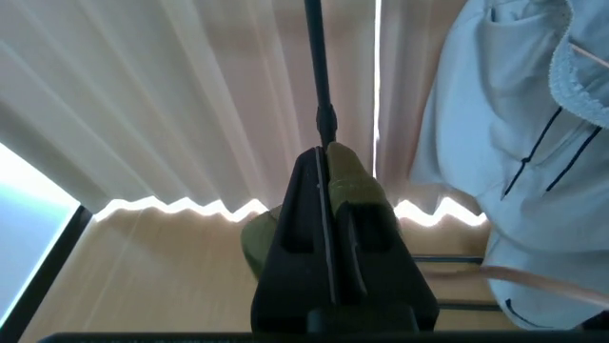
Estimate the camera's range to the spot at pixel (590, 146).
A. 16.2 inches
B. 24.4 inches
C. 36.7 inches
A
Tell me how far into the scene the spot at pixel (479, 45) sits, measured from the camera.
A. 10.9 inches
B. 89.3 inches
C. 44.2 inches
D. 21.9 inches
D
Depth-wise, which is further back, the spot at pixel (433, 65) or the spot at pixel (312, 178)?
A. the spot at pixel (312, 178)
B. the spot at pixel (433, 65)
B
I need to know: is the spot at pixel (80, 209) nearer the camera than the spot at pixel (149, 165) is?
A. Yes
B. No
B
